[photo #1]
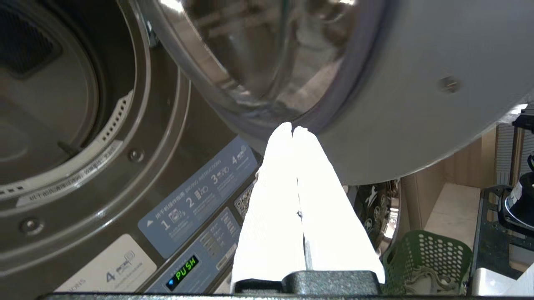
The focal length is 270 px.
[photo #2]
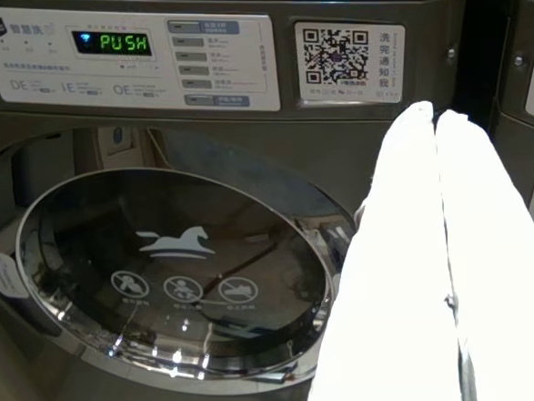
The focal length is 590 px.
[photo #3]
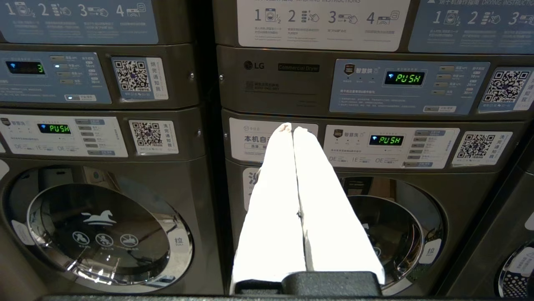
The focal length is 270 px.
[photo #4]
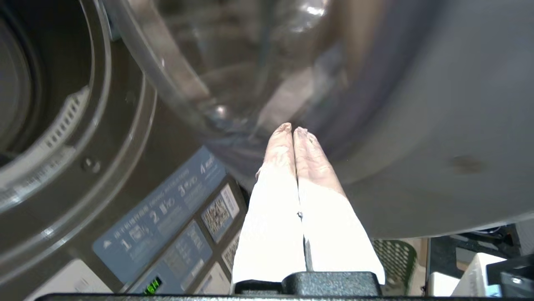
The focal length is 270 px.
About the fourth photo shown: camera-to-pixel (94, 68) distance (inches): 15.7
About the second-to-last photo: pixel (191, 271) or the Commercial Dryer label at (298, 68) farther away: pixel (191, 271)
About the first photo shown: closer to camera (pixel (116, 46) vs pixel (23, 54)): pixel (23, 54)
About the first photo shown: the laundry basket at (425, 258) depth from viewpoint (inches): 51.4
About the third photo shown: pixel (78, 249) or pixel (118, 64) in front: pixel (118, 64)
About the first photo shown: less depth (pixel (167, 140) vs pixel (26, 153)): pixel (167, 140)
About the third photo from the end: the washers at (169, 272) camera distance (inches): 33.5
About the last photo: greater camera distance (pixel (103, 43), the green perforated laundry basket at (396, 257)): green perforated laundry basket at (396, 257)
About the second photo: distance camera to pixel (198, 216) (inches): 30.3
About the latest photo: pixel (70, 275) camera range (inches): 14.2
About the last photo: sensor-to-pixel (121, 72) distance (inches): 16.7
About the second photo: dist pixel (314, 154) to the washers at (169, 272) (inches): 12.2
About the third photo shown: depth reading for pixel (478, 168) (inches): 24.7
